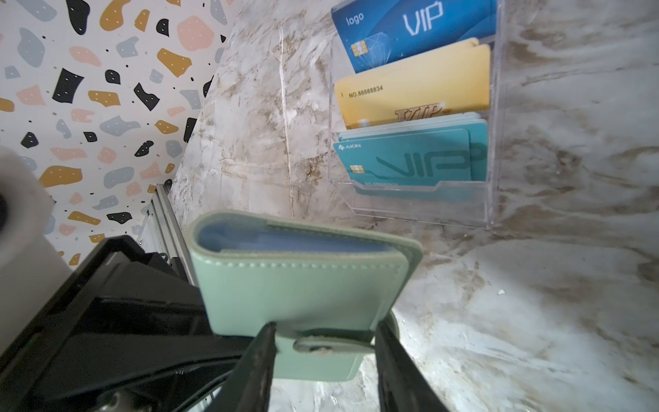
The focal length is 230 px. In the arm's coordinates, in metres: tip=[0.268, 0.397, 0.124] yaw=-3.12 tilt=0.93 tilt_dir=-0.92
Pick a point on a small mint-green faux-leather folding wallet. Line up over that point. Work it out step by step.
Small mint-green faux-leather folding wallet: at (319, 279)
Going straight down, the gripper lands at: (323, 334)
Offset right in the image: about 0.015 m
Offset up in the image: about 0.023 m
Image right, in the arm's axes = (cos(yaw), sin(yaw)) = (cos(-3.12), sin(-3.12)) = (-1.000, -0.022)
Image up, in the arm's axes = (-sin(yaw), cos(yaw)) = (0.022, -1.000)
Move = offset right * image right + offset up * image up = 0.015 * (-1.000, -0.022) + 0.023 * (0.022, -1.000) = (-0.014, -0.023) m
Goal = tip + move = (0.268, 0.397) + (-0.014, -0.023) = (0.254, 0.374) m
Distance to move = sqrt((-0.014)^2 + (-0.023)^2) = 0.027 m
Lined up already (within 0.02 m)? 0.027 >= 0.02, so no
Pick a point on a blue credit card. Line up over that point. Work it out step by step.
Blue credit card: at (388, 30)
Going straight down, the gripper lands at: (323, 334)
Offset right in the image: about 0.025 m
Offset up in the image: about 0.159 m
Image right, in the arm's axes = (cos(yaw), sin(yaw)) = (cos(-3.12), sin(-3.12)) = (-1.000, -0.022)
Image up, in the arm's axes = (-sin(yaw), cos(yaw)) = (0.022, -1.000)
Move = offset right * image right + offset up * image up = 0.025 * (-1.000, -0.022) + 0.159 * (0.022, -1.000) = (-0.022, -0.160) m
Goal = tip + move = (0.268, 0.397) + (-0.022, -0.160) = (0.246, 0.237) m
Distance to move = sqrt((-0.022)^2 + (-0.160)^2) = 0.162 m
Lined up already (within 0.02 m)? 0.162 >= 0.02, so no
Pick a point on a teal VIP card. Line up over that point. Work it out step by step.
Teal VIP card: at (424, 158)
Going straight down, the gripper lands at: (323, 334)
Offset right in the image: about 0.033 m
Offset up in the image: about 0.085 m
Image right, in the arm's axes = (cos(yaw), sin(yaw)) = (cos(-3.12), sin(-3.12)) = (-1.000, -0.022)
Image up, in the arm's axes = (-sin(yaw), cos(yaw)) = (0.022, -1.000)
Move = offset right * image right + offset up * image up = 0.033 * (-1.000, -0.022) + 0.085 * (0.022, -1.000) = (-0.031, -0.086) m
Goal = tip + move = (0.268, 0.397) + (-0.031, -0.086) = (0.237, 0.311) m
Distance to move = sqrt((-0.031)^2 + (-0.086)^2) = 0.091 m
Lined up already (within 0.02 m)? 0.091 >= 0.02, so no
